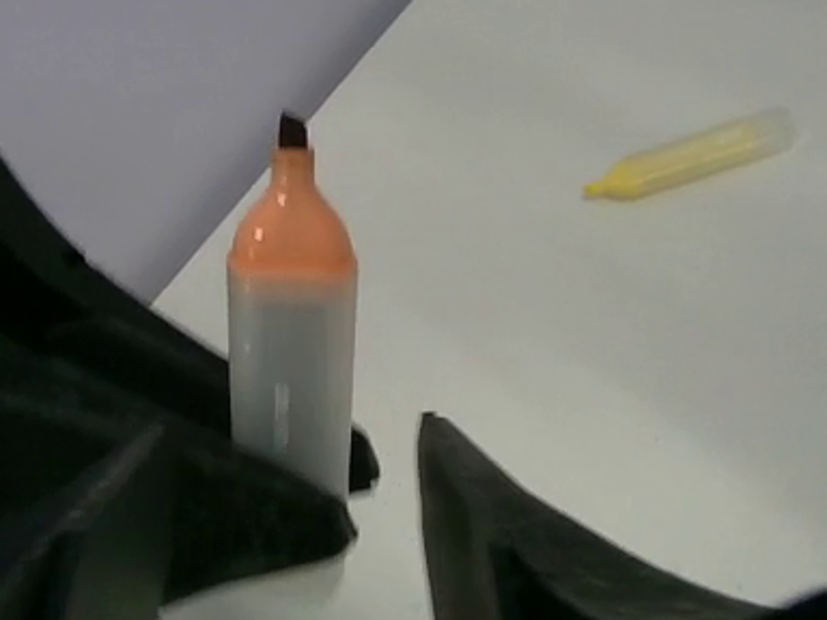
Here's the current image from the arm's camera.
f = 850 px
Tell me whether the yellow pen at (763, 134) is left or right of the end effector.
Right, that's it.
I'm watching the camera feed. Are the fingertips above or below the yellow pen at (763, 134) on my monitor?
The fingertips appear below the yellow pen at (763, 134) in the 2D image.
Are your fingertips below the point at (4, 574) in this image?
No.
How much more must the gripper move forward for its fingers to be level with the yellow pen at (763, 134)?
That'd be 10.2 in.
